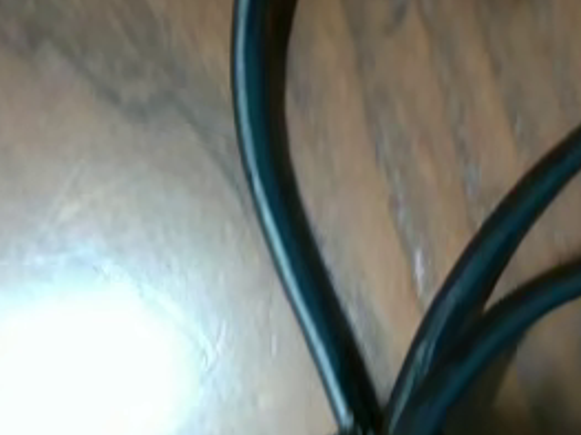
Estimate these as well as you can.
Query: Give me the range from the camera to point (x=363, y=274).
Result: approx. 9.8 cm
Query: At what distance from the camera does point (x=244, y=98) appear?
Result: approx. 10.0 cm
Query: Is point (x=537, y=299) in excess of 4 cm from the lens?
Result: yes
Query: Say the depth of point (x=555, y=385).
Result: approx. 9.3 cm
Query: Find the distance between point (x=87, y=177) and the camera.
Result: approx. 10.5 cm
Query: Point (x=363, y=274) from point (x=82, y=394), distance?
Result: approx. 4.3 cm
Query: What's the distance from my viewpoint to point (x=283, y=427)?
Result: approx. 9.9 cm
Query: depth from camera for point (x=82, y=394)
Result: approx. 10.5 cm
